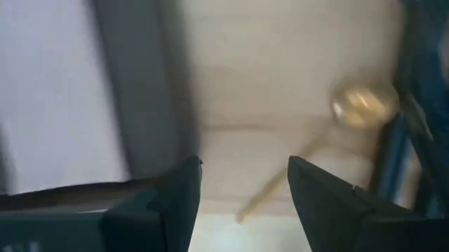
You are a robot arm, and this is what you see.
Question: From the wrist camera view, how far is the spoon near 323,143 from the fingertips (centimeters)? Round it.
Answer: About 16 centimeters from the spoon near 323,143.

